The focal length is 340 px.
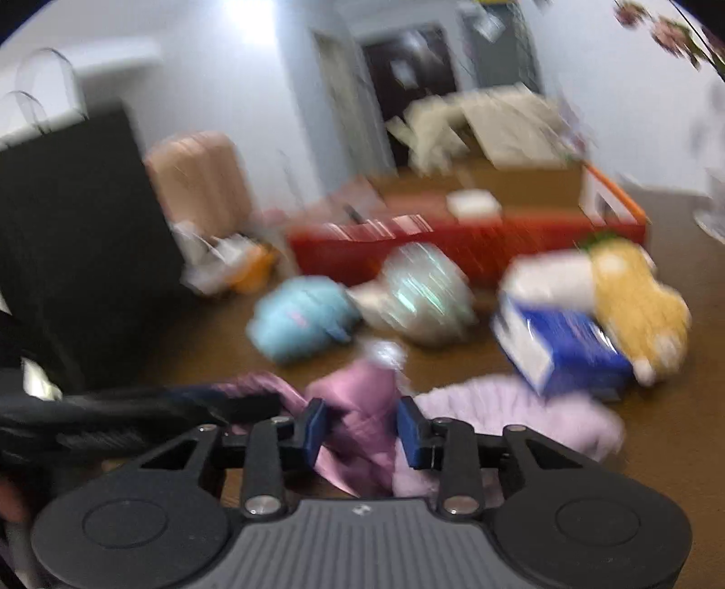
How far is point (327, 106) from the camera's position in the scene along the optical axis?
112.30 inches

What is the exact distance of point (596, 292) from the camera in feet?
0.570

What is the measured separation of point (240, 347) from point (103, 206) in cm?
26.1

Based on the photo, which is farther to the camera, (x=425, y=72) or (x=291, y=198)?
(x=425, y=72)

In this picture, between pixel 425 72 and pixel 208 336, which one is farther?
pixel 425 72

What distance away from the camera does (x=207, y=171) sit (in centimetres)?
53.5

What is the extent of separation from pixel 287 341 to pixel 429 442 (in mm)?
173

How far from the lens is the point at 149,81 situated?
2256 millimetres

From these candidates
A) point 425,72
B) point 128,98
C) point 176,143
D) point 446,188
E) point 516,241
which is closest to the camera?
point 516,241

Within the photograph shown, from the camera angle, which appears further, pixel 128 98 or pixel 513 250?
pixel 128 98

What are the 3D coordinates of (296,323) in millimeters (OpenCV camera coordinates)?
(-51, -3, 249)

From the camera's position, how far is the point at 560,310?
17.6 cm

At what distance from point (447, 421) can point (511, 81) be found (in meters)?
3.114

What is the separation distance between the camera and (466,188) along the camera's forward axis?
428 mm

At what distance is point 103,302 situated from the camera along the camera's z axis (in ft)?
0.987

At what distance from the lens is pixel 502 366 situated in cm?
20.4

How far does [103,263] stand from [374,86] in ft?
15.645

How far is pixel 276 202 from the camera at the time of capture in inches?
114.27

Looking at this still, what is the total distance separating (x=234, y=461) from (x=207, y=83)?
3.436m

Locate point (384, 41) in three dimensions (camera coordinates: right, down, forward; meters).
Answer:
(0.262, -3.821, 3.294)

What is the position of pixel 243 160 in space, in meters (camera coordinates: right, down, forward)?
(-1.117, -1.537, 2.689)

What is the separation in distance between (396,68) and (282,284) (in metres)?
4.677

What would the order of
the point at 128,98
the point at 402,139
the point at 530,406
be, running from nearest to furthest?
1. the point at 530,406
2. the point at 402,139
3. the point at 128,98
